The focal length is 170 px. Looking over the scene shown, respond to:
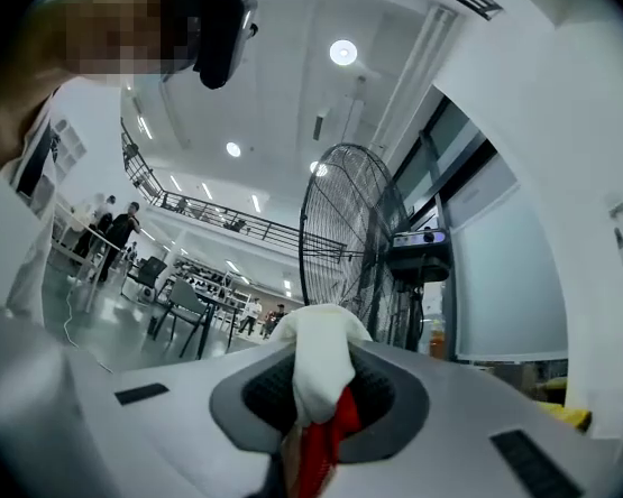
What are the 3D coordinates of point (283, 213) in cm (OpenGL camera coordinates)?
(-103.4, 130.1, -615.9)

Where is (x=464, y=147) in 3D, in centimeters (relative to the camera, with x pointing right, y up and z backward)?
(186.7, 129.6, -146.3)

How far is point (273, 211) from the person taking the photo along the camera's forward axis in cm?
614.5

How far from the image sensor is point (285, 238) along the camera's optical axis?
5.81 m

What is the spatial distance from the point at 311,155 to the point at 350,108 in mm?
1669

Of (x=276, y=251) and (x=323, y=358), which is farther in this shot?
(x=276, y=251)

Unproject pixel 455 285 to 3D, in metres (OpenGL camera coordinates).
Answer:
(1.331, -0.333, -1.251)

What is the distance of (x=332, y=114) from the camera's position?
3.40 metres

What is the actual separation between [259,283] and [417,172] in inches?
224.82

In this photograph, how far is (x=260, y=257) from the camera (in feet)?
17.61

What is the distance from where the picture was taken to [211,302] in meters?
1.96

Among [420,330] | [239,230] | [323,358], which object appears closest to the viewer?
[323,358]

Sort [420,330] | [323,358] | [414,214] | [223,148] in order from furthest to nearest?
[223,148], [414,214], [420,330], [323,358]

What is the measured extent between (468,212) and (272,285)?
5754 mm

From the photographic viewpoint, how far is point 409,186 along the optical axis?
3037mm

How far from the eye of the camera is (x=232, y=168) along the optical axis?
5.26 m

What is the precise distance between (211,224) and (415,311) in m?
6.19

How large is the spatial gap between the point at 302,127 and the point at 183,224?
16.030 ft

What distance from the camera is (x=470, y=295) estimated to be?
41.62 inches

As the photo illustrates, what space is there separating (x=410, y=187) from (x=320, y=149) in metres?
2.62

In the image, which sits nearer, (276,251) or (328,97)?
(328,97)

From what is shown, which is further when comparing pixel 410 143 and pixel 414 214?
pixel 410 143

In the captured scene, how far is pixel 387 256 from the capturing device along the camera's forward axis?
486 millimetres
